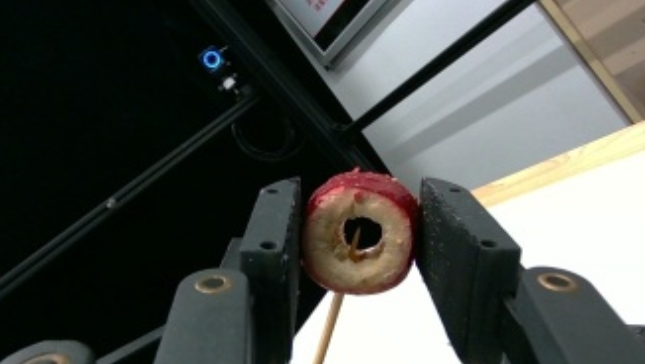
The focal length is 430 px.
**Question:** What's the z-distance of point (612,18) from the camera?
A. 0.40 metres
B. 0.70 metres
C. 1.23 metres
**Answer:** C. 1.23 metres

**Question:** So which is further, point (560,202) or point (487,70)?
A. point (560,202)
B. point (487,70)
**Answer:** B. point (487,70)

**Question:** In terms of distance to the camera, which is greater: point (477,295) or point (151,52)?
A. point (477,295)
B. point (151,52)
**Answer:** B. point (151,52)

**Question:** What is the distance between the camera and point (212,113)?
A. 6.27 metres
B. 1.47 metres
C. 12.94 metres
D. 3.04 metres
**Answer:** B. 1.47 metres

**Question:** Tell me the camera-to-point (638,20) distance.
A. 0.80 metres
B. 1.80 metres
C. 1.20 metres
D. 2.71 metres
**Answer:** C. 1.20 metres

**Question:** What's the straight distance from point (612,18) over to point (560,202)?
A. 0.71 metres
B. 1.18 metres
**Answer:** B. 1.18 metres

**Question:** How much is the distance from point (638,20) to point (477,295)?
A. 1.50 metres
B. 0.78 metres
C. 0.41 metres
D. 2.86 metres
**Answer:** A. 1.50 metres

